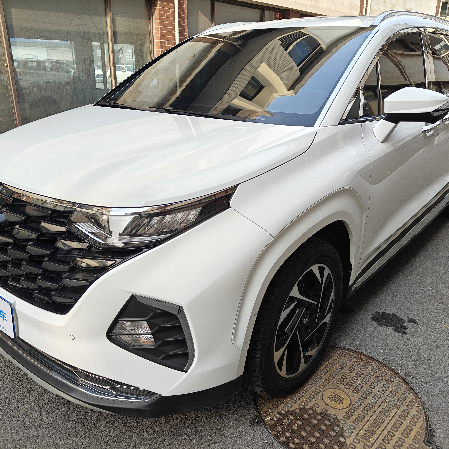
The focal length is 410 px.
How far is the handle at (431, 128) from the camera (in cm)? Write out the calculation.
Opposite edges: (422, 130), (441, 122)
True size ≈ 12.0 cm
Size in pixels = √((441 − 422)² + (130 − 122)²) = 21 px
Distance = focal length × true size ÷ size in pixels = 410 × 12.0 ÷ 21 = 234.3 cm
